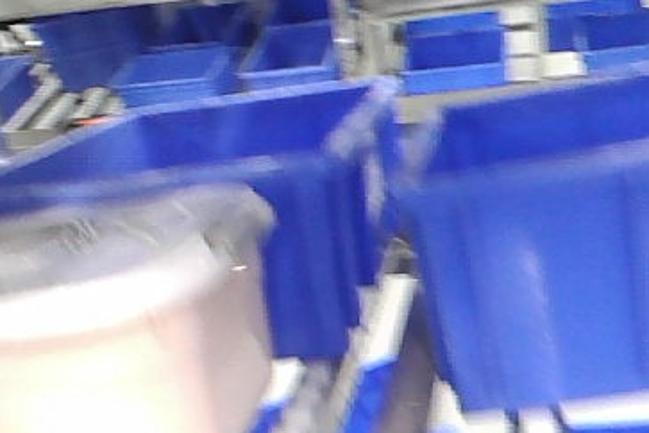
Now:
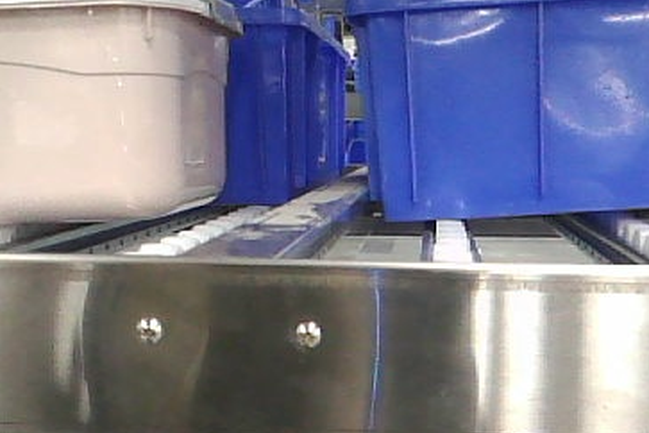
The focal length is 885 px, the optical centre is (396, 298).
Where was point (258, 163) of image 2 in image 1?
[307, 327]
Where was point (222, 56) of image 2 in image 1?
[252, 262]
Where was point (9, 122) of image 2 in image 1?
out of view
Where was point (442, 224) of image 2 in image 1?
[530, 422]
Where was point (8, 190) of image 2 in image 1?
out of view
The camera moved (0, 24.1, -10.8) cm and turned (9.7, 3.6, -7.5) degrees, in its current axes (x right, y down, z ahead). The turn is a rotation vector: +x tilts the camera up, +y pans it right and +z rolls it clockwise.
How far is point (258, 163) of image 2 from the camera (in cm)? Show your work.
In image 1: (307, 327)
Lens distortion: small
Corrected for the turn = (307, 327) rotated by (-9.7, -3.6, 7.5) degrees = (235, 464)
Disparity in y = 464 − 163 = 301 px
Pixels from centre = 464 − 298 = 166 px
Depth = (focal length × move down − pixels from centre × move ahead) ÷ disparity = (885 × 24.1 − 166 × (-10.8)) ÷ 301 = (21328.5 − (-1792.8)) ÷ 301 = 23121.3 ÷ 301 = 76.8 cm
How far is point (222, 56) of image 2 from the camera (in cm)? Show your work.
In image 1: (252, 262)
Lens distortion: small
Corrected for the turn = (252, 262) rotated by (-9.7, -3.6, 7.5) degrees = (189, 390)
Disparity in y = 390 − 56 = 334 px
Pixels from centre = 390 − 298 = 92 px
Depth = (focal length × move down − pixels from centre × move ahead) ÷ disparity = (885 × 24.1 − 92 × (-10.8)) ÷ 334 = (21328.5 − (-993.6)) ÷ 334 = 22322.1 ÷ 334 = 66.8 cm
